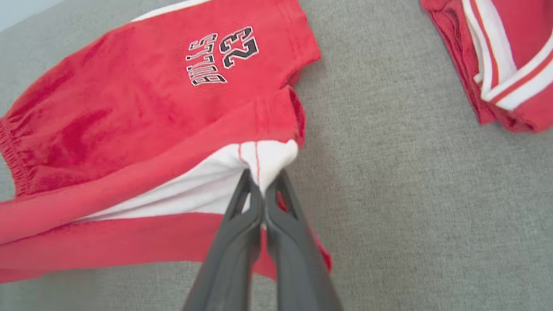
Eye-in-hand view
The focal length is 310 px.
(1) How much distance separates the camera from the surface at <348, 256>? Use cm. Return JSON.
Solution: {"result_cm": 19.5}
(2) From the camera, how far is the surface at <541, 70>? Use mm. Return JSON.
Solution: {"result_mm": 165}
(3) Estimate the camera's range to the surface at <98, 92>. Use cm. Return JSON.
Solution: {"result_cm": 27.8}
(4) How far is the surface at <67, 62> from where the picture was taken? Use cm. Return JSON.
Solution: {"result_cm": 28.7}
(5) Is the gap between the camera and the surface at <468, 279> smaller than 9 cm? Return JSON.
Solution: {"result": false}
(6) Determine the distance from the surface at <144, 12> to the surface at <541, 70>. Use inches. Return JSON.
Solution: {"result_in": 14.4}
